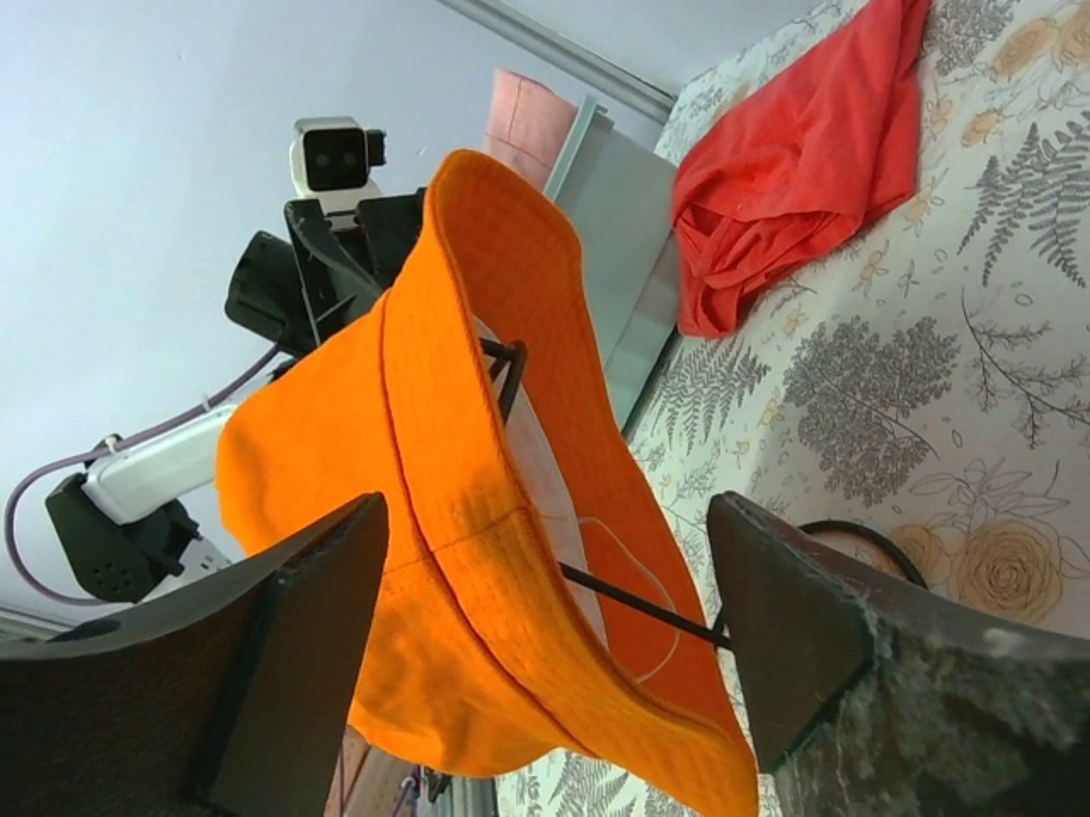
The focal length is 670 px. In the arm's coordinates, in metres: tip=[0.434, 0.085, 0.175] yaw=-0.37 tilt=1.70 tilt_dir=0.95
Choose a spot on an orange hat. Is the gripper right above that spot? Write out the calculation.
Orange hat: at (486, 673)
Going straight down, the gripper lands at: (1064, 706)
Error right in the image ≈ -0.056 m
Error up in the image ≈ -0.006 m (measured in the arm's xy plane; from this camera angle, the point appears above the landing spot)
Image right, in the arm's axes = (cos(yaw), sin(yaw)) = (cos(-0.37), sin(-0.37)) = (0.932, -0.362)
Image up, in the arm's axes = (-sin(yaw), cos(yaw)) = (0.362, 0.932)
Move = error right × image right + error up × image up = -0.056 × (0.932, -0.362) + (-0.006) × (0.362, 0.932) = (-0.054, 0.015) m
Target = tip + move = (0.434, 0.085) + (-0.054, 0.015) = (0.380, 0.100) m
Length of the move = √((-0.054)² + 0.015²) = 0.056 m
Lined up (within 0.02 m)? 0.056 ≥ 0.02, so no
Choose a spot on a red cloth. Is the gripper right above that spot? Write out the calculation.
Red cloth: at (801, 165)
Going straight down, the gripper lands at: (1064, 706)
Error right in the image ≈ 0.073 m (measured in the arm's xy plane; from this camera angle, the point appears left of the landing spot)
Error up in the image ≈ 0.289 m
Image right, in the arm's axes = (cos(yaw), sin(yaw)) = (cos(-0.37), sin(-0.37)) = (0.932, -0.362)
Image up, in the arm's axes = (-sin(yaw), cos(yaw)) = (0.362, 0.932)
Move = error right × image right + error up × image up = 0.073 × (0.932, -0.362) + 0.289 × (0.362, 0.932) = (0.173, 0.243) m
Target = tip + move = (0.434, 0.085) + (0.173, 0.243) = (0.607, 0.328) m
Length of the move = √(0.173² + 0.243²) = 0.298 m
Lined up (within 0.02 m)? 0.298 ≥ 0.02, so no
